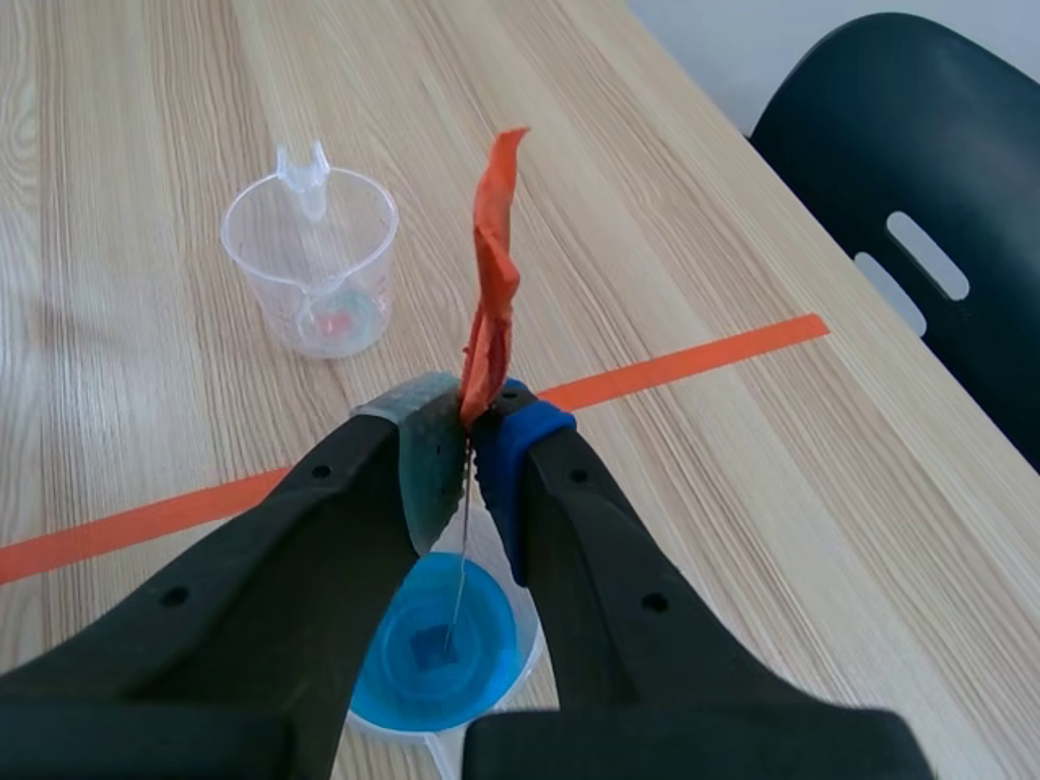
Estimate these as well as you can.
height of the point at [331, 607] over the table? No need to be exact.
252 millimeters

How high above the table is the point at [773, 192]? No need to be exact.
0 millimeters

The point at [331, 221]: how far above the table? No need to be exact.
57 millimeters

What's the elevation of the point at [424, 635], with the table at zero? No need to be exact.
15 millimeters

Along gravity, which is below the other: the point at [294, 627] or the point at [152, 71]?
the point at [152, 71]

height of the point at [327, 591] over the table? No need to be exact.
254 millimeters

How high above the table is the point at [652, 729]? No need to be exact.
291 millimeters

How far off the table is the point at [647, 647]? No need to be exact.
277 millimeters

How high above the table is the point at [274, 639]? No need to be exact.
262 millimeters

